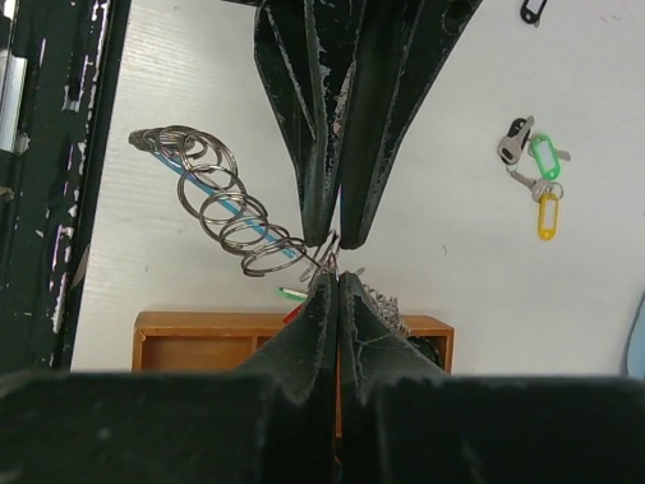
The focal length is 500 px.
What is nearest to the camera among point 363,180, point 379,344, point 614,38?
point 379,344

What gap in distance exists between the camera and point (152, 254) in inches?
16.15

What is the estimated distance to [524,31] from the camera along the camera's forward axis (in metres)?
0.475

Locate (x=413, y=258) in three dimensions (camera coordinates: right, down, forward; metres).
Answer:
(0.086, 0.015, 0.468)

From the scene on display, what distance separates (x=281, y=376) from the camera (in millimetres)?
77

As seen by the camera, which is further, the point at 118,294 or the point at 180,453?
the point at 118,294

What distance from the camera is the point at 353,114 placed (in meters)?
0.160

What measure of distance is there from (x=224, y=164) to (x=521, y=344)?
346mm

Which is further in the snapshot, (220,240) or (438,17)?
(220,240)

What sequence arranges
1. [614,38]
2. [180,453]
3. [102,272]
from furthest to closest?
[614,38]
[102,272]
[180,453]

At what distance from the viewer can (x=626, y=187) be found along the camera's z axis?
52.4 centimetres

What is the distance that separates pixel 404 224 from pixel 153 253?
0.723 feet

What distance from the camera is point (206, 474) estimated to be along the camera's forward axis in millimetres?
32

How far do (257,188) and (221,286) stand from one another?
0.290ft

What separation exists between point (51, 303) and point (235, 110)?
0.685 ft

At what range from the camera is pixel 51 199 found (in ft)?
1.268

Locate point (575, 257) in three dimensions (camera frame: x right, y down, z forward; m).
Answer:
(0.268, 0.016, 0.515)

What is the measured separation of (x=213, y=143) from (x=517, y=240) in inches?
12.16

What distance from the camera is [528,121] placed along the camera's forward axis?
481 mm

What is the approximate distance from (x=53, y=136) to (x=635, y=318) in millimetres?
602

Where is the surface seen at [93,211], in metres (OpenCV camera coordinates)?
(-0.178, -0.024, 0.396)

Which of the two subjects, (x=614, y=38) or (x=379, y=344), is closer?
(x=379, y=344)

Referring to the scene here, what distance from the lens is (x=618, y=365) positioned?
54.2 centimetres
